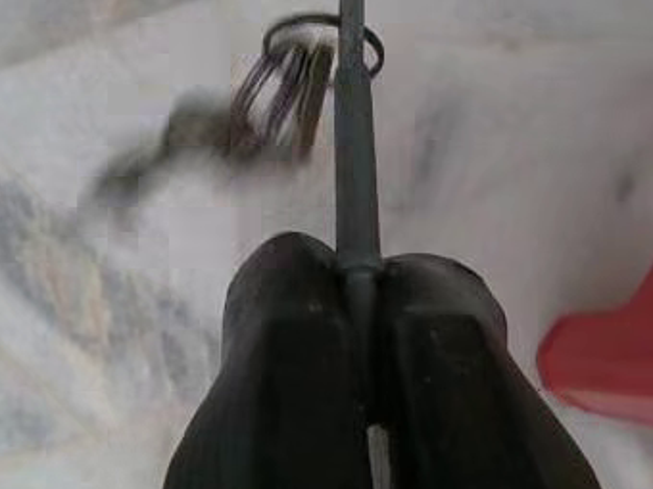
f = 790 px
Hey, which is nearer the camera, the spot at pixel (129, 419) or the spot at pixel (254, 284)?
the spot at pixel (254, 284)
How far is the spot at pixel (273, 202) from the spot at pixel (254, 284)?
57.6cm
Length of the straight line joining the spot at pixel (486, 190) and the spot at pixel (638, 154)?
13.7cm
